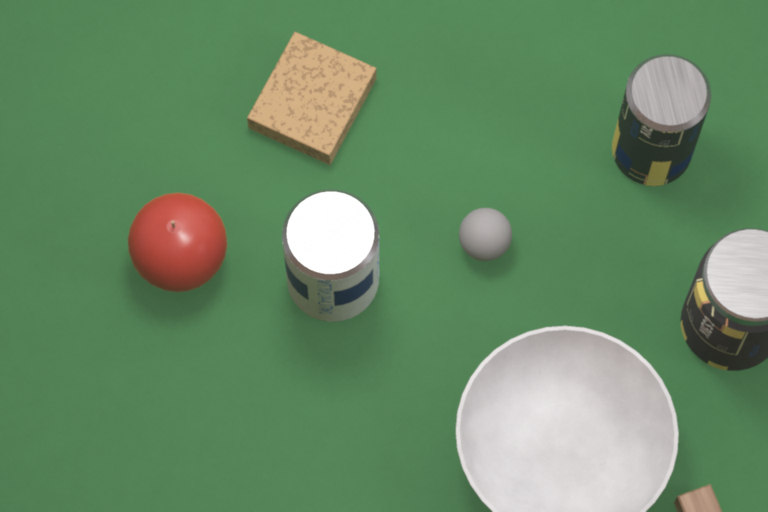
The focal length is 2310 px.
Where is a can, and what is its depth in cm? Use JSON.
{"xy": [661, 119], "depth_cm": 177.8}
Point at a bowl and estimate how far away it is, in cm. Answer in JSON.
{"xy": [566, 426], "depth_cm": 181.7}
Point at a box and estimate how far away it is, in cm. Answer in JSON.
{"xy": [312, 98], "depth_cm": 189.1}
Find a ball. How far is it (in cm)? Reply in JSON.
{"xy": [485, 234], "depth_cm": 183.1}
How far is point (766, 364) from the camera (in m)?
1.839
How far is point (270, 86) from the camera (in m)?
1.894
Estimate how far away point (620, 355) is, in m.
1.802
